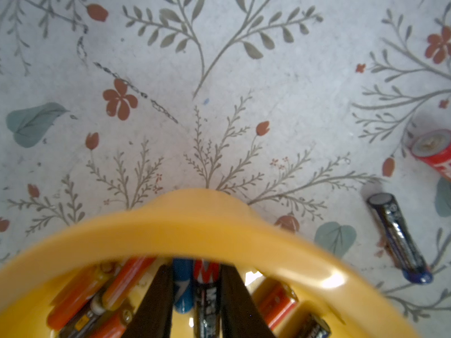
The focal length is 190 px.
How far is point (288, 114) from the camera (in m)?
0.087
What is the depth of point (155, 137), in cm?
9.3
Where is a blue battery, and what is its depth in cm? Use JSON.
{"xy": [183, 265], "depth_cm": 8.7}
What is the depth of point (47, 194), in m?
0.101
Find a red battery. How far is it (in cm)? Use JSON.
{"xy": [277, 304], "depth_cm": 9.4}
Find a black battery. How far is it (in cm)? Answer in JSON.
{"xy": [382, 203], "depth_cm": 8.7}
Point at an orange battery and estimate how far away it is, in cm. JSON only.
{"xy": [82, 288], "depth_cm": 9.7}
